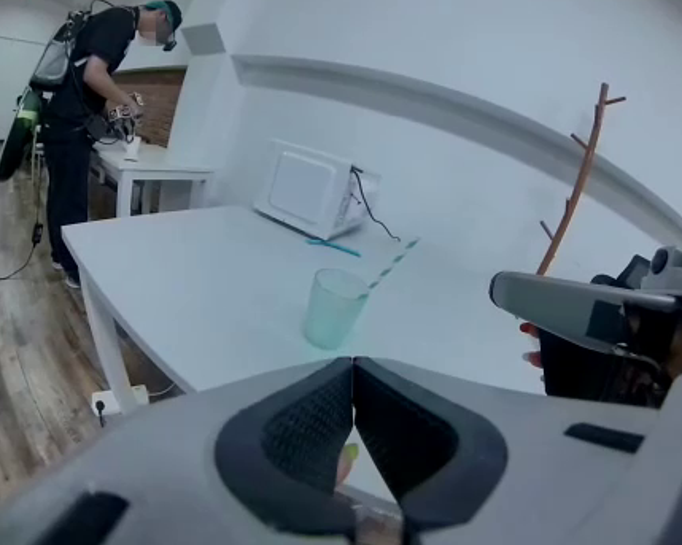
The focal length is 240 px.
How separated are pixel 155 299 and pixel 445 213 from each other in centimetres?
113.9

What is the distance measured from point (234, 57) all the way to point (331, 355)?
5.735 feet

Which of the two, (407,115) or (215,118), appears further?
(215,118)

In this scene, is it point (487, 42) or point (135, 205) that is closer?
point (487, 42)

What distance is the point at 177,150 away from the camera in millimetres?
1345

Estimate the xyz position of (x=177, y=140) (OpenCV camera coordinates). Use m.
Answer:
(-1.147, -0.879, 1.326)

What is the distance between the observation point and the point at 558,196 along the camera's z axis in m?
0.859

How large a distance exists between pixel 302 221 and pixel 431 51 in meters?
0.964

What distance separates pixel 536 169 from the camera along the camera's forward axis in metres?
0.863

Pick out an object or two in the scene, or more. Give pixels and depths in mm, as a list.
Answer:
- cup (337, 305): 295 mm

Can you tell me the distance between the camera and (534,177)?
876 millimetres

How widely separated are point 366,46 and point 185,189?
144.0 cm

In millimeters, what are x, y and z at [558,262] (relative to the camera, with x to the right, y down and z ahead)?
(1095, -18, 956)

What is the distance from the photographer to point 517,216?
37.69 inches

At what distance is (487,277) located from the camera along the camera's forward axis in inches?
40.23

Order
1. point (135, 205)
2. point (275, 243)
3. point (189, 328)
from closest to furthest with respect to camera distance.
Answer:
1. point (189, 328)
2. point (275, 243)
3. point (135, 205)

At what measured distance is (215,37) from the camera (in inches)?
36.70

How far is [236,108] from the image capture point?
1.293 m
